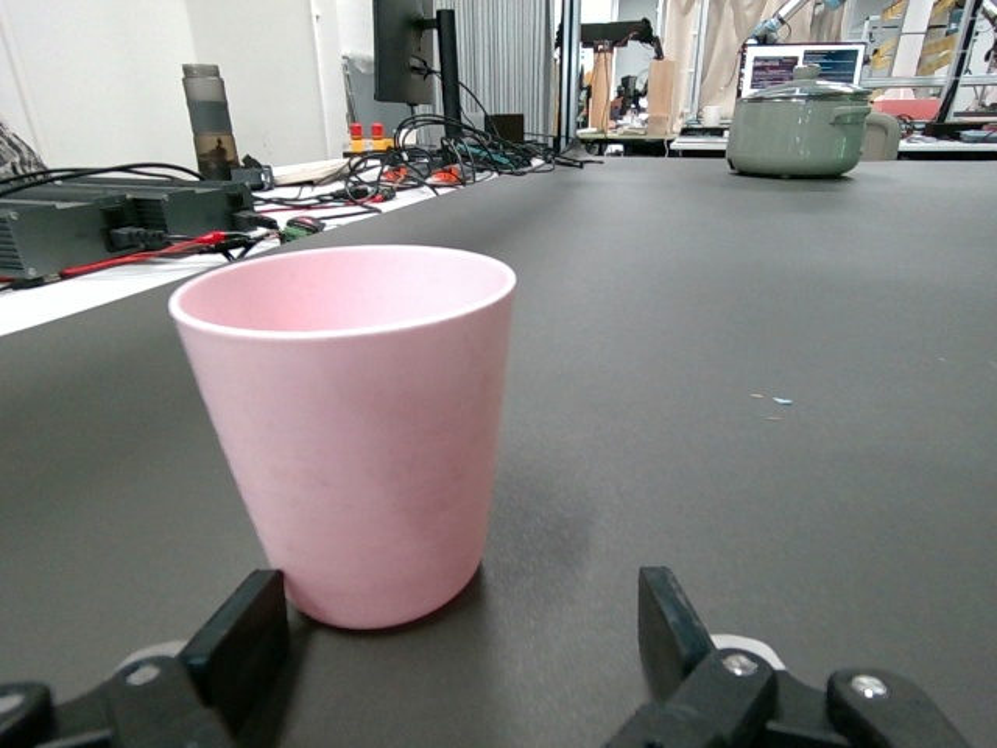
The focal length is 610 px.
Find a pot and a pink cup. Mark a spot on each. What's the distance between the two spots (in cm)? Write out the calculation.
Pot: at (798, 128), depth: about 107.0 cm
Pink cup: at (348, 365), depth: about 10.4 cm
Offset across the image: about 71.3 cm
Depth offset = 107.0 - 10.4 = 96.6 cm
Straight-line distance = sqrt(offset across the image^2 + depth offset^2) = sqrt(71.3^2 + 96.6^2) = 120.1 cm
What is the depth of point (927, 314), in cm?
37.8
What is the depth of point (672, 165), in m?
1.436
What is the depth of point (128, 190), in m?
0.585
